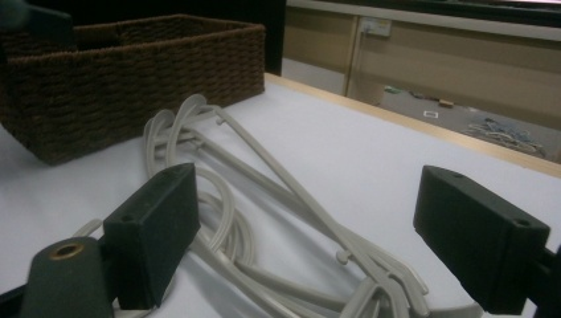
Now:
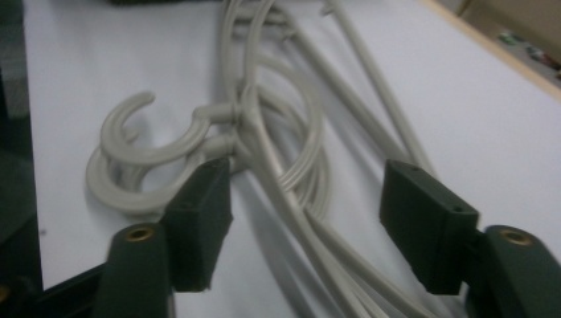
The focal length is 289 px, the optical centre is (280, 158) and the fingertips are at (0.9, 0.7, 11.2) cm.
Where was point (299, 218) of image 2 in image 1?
[229, 267]
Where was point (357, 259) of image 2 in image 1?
[286, 283]
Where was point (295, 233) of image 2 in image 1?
[233, 281]
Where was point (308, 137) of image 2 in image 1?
[224, 207]
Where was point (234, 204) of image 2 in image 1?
[183, 279]
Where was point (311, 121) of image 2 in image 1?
[223, 197]
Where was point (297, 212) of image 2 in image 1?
[226, 263]
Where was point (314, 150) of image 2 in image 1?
[231, 216]
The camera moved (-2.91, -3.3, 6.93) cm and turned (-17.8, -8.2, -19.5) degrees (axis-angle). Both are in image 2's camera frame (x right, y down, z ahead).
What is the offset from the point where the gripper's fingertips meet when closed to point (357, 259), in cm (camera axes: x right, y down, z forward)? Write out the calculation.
Match in image 1: (286, 283)
Lens distortion: small
With the camera's turn undone = (286, 283) rotated by (17.8, 8.2, 19.5) degrees = (301, 190)
Disparity in y = 190 - 259 = -69 px
Pixels from centre = 190 - 158 = 32 px
Depth = (focal length * move down - pixels from centre * move ahead) / disparity = (289 * (-3.3) - 32 * 6.93) / (-69) = (-953.7 - 221.76) / (-69) = -1175.46 / (-69) = 17.0 cm
Right of the camera = (x - centre x) * depth / focal length = (357 - 280) * 17.0 / 289 = 4.5 cm
Down from the camera = (y - centre y) * depth / focal length = (259 - 158) * 17.0 / 289 = 5.9 cm
Offset = (right, down, depth) - fingertips = (4.5, 5.9, 17.0) - (0.9, 0.7, 11.2) = (3.6, 5.2, 5.8) cm
Between the fingers? no
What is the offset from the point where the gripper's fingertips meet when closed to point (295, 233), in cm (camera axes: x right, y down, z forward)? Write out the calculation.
Match in image 1: (233, 281)
Lens distortion: small
With the camera's turn undone = (233, 281) rotated by (17.8, 8.2, 19.5) degrees = (256, 171)
Disparity in y = 171 - 233 = -62 px
Pixels from centre = 171 - 158 = 13 px
Depth = (focal length * move down - pixels from centre * move ahead) / disparity = (289 * (-3.3) - 13 * 6.93) / (-62) = (-953.7 - 90.09) / (-62) = -1043.79 / (-62) = 16.8 cm
Right of the camera = (x - centre x) * depth / focal length = (295 - 280) * 16.8 / 289 = 0.9 cm
Down from the camera = (y - centre y) * depth / focal length = (233 - 158) * 16.8 / 289 = 4.4 cm
Offset = (right, down, depth) - fingertips = (0.9, 4.4, 16.8) - (0.9, 0.7, 11.2) = (0.0, 3.7, 5.6) cm
Between the fingers? no
